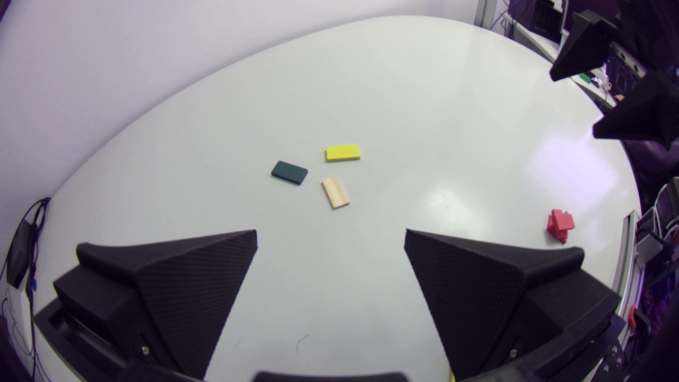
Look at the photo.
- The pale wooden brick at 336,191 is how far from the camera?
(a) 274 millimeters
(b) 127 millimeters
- a
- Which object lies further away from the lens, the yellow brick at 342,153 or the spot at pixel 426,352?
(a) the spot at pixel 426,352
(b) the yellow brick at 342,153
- b
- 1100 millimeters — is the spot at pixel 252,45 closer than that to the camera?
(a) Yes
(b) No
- a
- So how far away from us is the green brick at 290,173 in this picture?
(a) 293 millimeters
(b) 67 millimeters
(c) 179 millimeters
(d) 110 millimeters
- a
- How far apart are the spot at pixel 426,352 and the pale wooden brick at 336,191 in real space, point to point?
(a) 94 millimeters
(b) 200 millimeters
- b
